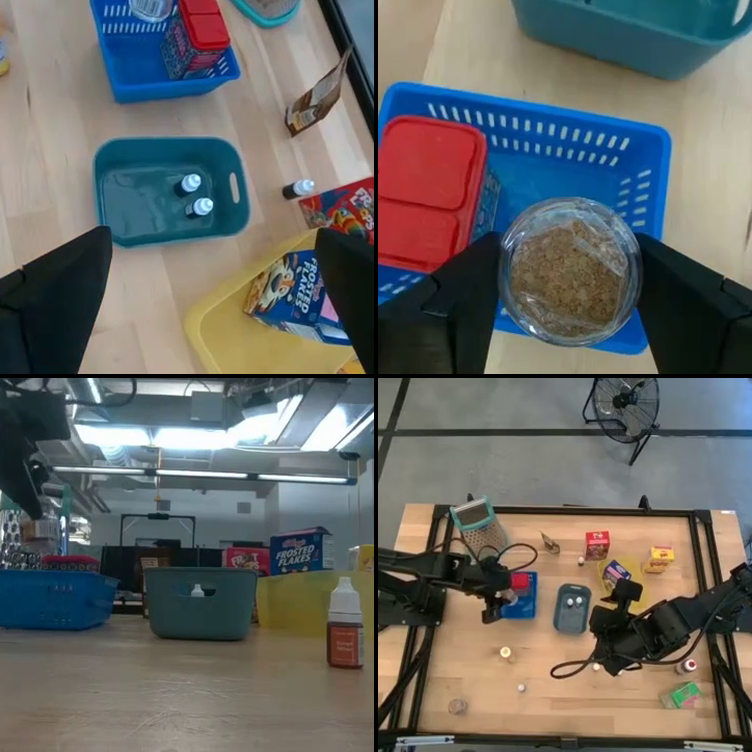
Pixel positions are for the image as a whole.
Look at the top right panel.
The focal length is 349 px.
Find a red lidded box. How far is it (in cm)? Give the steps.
Position in the image: (418, 193)
Edges: (404, 269), (439, 120)
Span in pixels = √((439 − 404)² + (269 − 120)²) = 153 px
Real span ≈ 6.4 cm
Distance from the camera = focal length × real span ÷ span in pixels = 349 × 6.4 ÷ 153 = 14.6 cm
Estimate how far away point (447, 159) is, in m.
0.148
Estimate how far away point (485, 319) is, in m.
0.082
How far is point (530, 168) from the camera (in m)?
0.229
